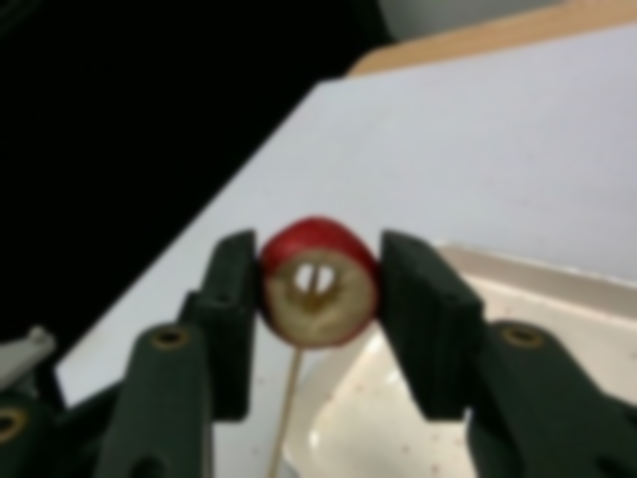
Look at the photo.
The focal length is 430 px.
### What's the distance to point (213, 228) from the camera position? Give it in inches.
19.5

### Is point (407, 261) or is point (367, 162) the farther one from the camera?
point (367, 162)

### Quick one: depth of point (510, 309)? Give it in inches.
8.9

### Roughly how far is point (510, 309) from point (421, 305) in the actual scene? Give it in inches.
6.5

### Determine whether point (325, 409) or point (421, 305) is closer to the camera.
point (421, 305)

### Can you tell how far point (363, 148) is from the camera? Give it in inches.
16.7

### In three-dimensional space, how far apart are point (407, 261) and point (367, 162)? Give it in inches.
12.9

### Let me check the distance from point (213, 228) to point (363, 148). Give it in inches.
7.6

